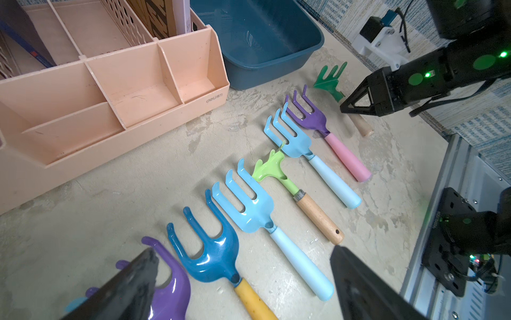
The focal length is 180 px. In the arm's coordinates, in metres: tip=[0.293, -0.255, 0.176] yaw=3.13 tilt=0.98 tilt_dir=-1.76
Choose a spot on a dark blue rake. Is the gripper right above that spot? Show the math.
Dark blue rake: at (210, 249)
Spot straight below the gripper: (218, 256)
Error right in the picture ≈ -0.011 m
Error up in the picture ≈ 0.008 m
Picture right, in the arm's axes = (cos(yaw), sin(yaw)) = (cos(3.13), sin(3.13)) = (-1.000, 0.012)
Picture up, in the arm's axes = (-sin(yaw), cos(yaw)) = (-0.012, -1.000)
Move = error right × picture right + error up × picture up = -0.011 × (-1.000, 0.012) + 0.008 × (-0.012, -1.000) = (0.011, -0.008) m
Goal = tip + move = (0.293, -0.255) + (0.011, -0.008) = (0.304, -0.263) m
Distance to move = √(0.011² + (-0.008)²) = 0.014 m
Lined up (within 0.02 m)? 0.014 < 0.02, so yes
